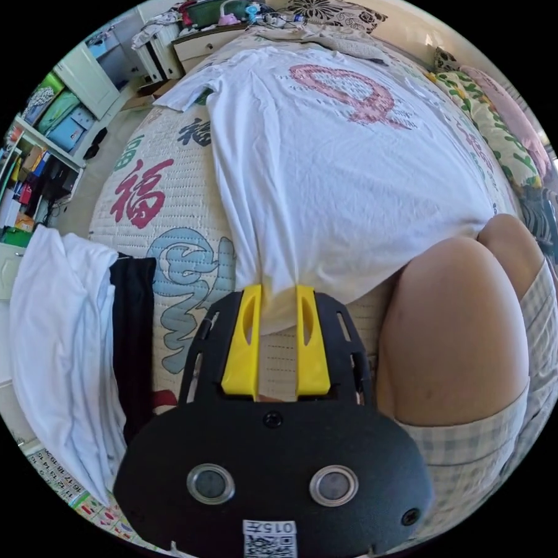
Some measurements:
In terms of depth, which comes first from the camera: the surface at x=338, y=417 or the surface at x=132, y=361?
surface at x=338, y=417
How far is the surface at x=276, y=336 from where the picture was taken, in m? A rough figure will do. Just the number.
0.18
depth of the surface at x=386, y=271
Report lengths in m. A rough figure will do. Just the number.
0.18
